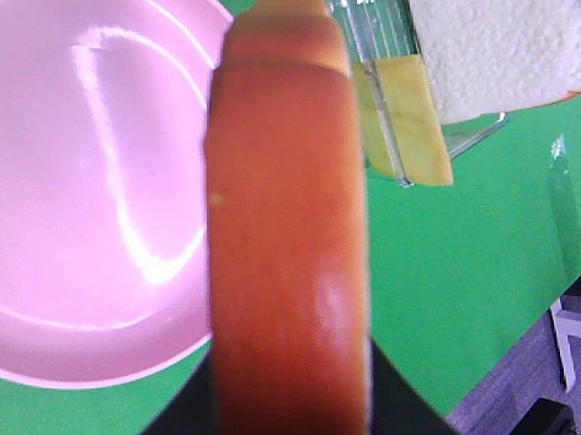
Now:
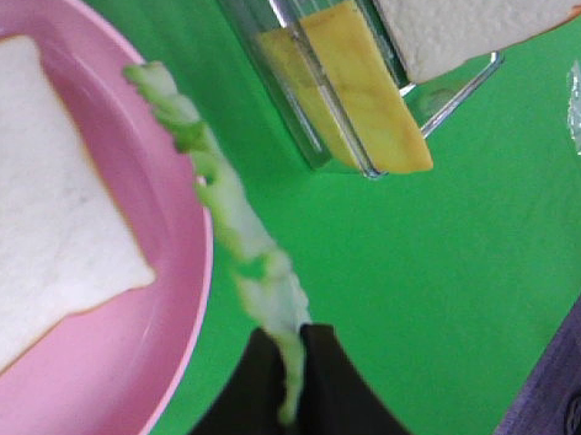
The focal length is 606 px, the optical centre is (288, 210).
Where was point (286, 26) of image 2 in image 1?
[363, 62]
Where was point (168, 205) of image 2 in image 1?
hidden
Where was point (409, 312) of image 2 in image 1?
[401, 302]
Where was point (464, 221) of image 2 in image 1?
[455, 241]
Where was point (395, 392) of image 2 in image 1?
hidden
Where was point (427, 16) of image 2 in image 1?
[459, 75]
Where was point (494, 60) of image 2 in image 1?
[502, 119]
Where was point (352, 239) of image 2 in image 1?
[371, 233]
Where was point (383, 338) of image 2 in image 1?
[379, 317]
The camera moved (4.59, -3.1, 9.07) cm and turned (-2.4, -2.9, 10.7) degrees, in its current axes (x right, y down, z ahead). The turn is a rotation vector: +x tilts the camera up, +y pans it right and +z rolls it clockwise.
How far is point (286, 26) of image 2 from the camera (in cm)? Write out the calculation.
Same point in image 1: (363, 62)
Lens distortion: small
Without the rotation = (363, 62) rotated by (2.4, 2.9, -10.7) degrees = (363, 19)
Shift in x = 363 − 286 = 77 px
Pixels from centre = 363 − 288 = 75 px
Depth = (focal length × move right − pixels from centre × move ahead) ÷ shift = (606 × 4.59 − 75 × 9.07) ÷ 77 = (2781.54 − 680.25) ÷ 77 = 2101.29 ÷ 77 = 27.3 cm
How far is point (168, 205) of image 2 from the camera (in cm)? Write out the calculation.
Same point in image 1: hidden, so can't triangulate
Depth by eye ≈ 26.1 cm
